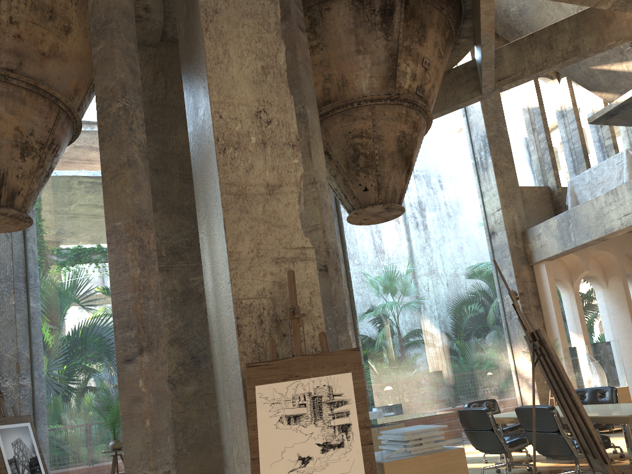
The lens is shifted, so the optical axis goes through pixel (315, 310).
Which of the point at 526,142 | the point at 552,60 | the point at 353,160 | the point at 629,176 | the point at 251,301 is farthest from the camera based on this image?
the point at 526,142

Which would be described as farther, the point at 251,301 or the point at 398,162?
the point at 398,162

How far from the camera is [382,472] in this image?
163 inches

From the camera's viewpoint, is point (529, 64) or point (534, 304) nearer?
point (529, 64)

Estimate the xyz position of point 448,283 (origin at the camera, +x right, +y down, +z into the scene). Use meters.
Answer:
(13.04, -2.63, 53.43)

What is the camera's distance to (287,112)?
3992 mm

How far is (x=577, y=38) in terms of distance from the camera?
8035mm

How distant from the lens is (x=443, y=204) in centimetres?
5362

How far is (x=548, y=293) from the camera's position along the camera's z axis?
425 inches

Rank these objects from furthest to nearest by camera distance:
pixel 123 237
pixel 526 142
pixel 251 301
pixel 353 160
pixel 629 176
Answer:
pixel 526 142
pixel 629 176
pixel 353 160
pixel 123 237
pixel 251 301

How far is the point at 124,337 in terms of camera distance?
4.78 metres

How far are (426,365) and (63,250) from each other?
107 feet

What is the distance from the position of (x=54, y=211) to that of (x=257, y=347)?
44344 millimetres

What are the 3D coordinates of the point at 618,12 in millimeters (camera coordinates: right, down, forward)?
(4335, -4272, 7767)

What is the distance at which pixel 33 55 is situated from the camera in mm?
5609

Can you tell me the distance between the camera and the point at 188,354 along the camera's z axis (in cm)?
712

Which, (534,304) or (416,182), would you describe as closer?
(534,304)

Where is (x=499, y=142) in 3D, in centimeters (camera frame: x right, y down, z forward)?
(389, -354, 1148)

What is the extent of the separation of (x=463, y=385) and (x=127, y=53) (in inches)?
1820

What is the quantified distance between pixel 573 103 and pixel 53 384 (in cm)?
3270

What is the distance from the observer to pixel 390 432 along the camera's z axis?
28.1 m

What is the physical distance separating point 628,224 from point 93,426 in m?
33.4

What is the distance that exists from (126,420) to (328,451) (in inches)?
94.9
